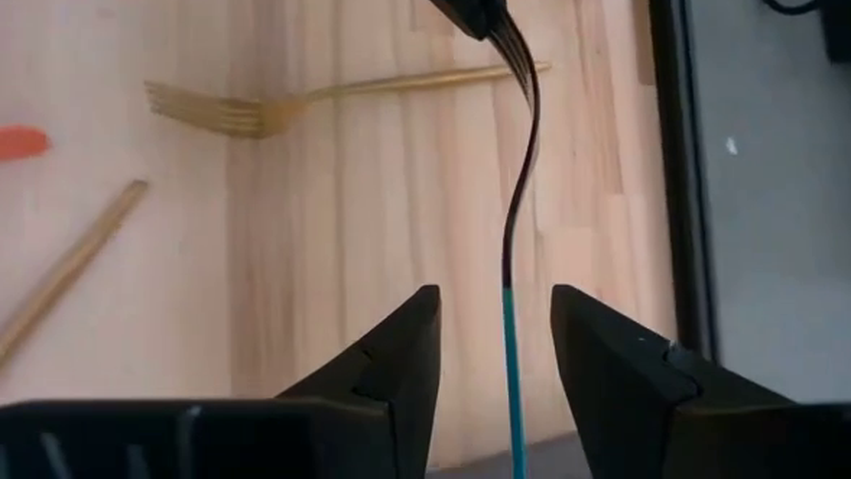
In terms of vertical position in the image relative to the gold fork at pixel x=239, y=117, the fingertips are further down.
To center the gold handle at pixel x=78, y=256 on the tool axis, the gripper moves 16.6 centimeters left and 2.4 centimeters down.
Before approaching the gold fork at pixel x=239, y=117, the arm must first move 11.2 centimeters left and 2.5 centimeters up.
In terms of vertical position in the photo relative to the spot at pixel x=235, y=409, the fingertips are further up.
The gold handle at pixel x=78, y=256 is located 18.4 centimeters from the end effector's fingertips.
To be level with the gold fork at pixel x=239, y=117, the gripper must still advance 12.2 centimeters.
